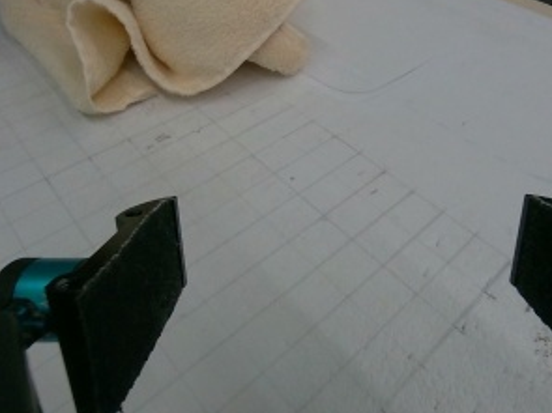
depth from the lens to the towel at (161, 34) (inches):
10.2
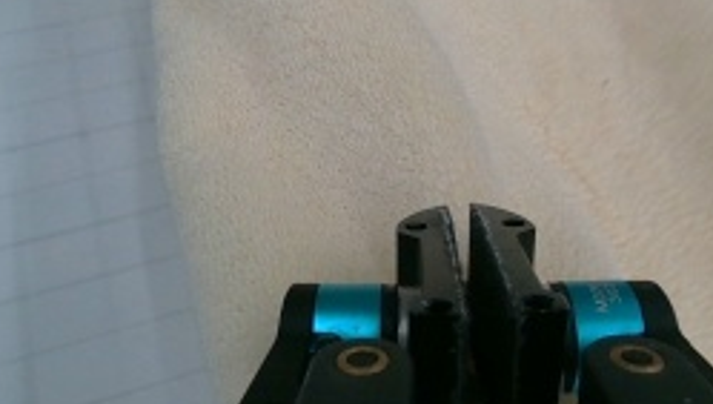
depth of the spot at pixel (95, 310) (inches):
7.4
